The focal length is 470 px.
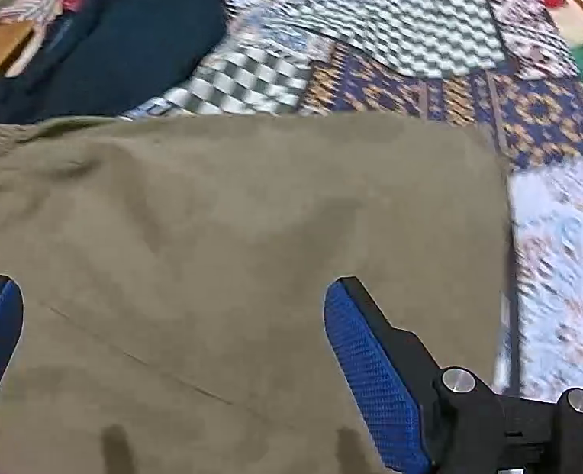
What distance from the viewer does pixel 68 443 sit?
0.514ft

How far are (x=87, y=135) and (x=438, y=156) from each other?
237 millimetres

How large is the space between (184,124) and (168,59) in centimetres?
24.0

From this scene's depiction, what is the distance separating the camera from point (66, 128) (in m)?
0.291

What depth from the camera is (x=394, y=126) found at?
0.333m

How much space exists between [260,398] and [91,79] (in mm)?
430

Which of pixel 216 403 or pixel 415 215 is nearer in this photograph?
pixel 216 403

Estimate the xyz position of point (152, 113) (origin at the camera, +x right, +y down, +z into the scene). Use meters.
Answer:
(-0.109, -0.097, 0.351)

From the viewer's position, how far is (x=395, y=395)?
0.086 meters

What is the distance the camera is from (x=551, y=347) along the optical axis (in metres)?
0.234

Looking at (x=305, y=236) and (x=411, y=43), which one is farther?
(x=411, y=43)

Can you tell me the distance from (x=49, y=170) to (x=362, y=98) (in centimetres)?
26.5

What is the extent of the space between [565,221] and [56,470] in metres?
0.315

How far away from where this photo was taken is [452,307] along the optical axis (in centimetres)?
24.7

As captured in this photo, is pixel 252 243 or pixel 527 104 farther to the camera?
pixel 527 104

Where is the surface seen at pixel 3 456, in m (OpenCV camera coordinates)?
(-0.106, 0.093, 0.148)

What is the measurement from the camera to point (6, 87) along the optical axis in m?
0.457

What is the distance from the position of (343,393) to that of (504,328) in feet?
0.388

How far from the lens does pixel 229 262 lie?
0.229 metres

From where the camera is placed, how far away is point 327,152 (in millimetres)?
301

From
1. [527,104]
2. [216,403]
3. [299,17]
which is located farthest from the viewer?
[299,17]

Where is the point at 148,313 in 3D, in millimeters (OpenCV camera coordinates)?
(-62, 35, 202)

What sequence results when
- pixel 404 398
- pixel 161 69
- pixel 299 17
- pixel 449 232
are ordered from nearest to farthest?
pixel 404 398, pixel 449 232, pixel 161 69, pixel 299 17
